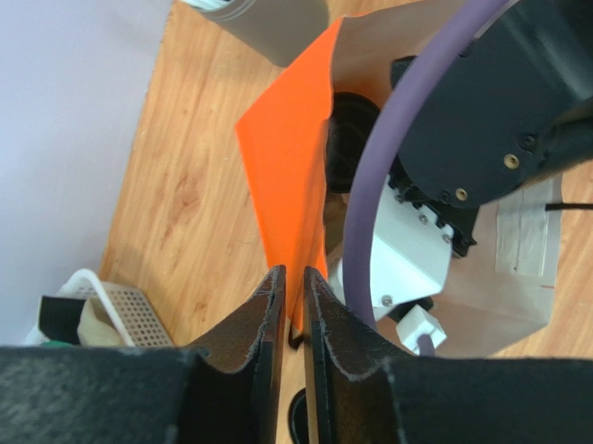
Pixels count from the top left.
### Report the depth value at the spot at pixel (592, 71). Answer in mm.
105 millimeters

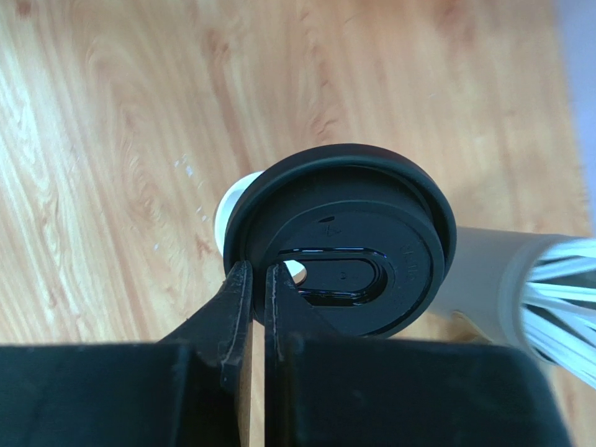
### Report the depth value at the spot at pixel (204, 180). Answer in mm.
386 millimeters

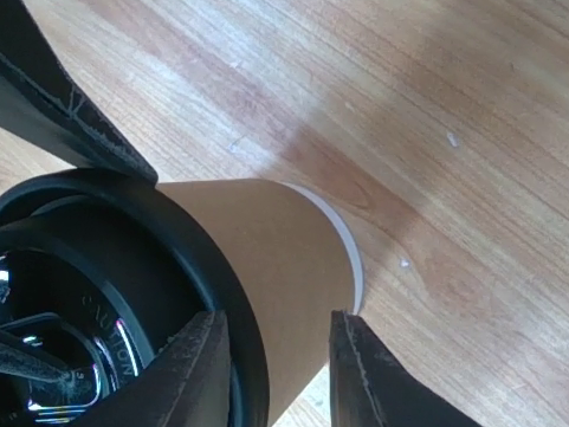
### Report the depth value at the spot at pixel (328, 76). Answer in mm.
235 millimeters

